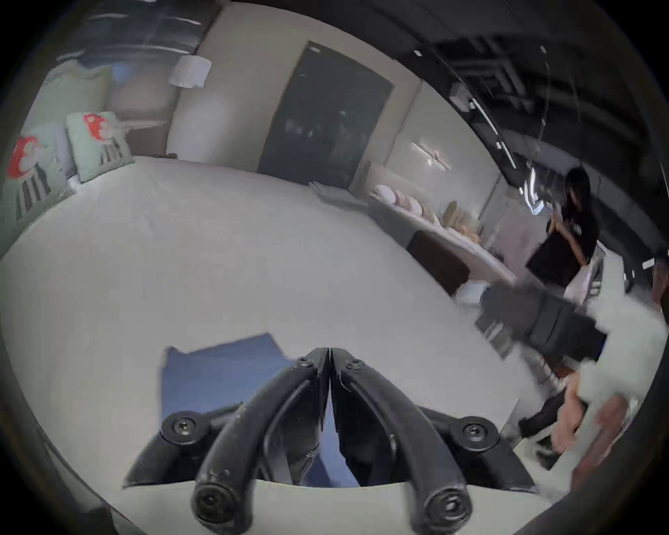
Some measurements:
Between the spot at 423,119 and the spot at 453,334, which is nearer the lens?
a. the spot at 453,334
b. the spot at 423,119
a.
Camera-to-spot at 340,115 range?
a. 227cm
b. 68cm
c. 125cm
a.
How far off is the spot at 201,210 from the spot at 295,189?
a. 36cm
b. 19cm
c. 67cm
c.
Need depth of the spot at 207,246 from the camera.
a. 52cm
b. 36cm
b.
